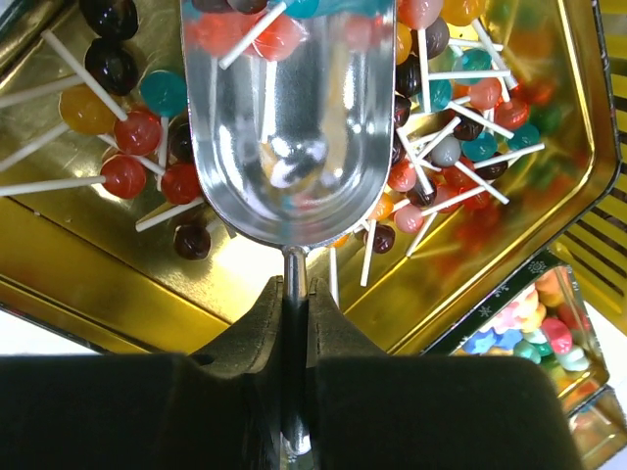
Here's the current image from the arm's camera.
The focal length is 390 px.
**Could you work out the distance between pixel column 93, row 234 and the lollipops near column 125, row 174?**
31 mm

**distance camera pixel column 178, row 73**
122 mm

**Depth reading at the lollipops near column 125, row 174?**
125 mm

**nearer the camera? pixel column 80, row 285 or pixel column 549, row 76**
Pixel column 80, row 285

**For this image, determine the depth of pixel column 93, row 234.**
139 mm

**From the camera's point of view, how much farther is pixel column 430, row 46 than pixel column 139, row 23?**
23 mm

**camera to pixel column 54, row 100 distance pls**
116 mm

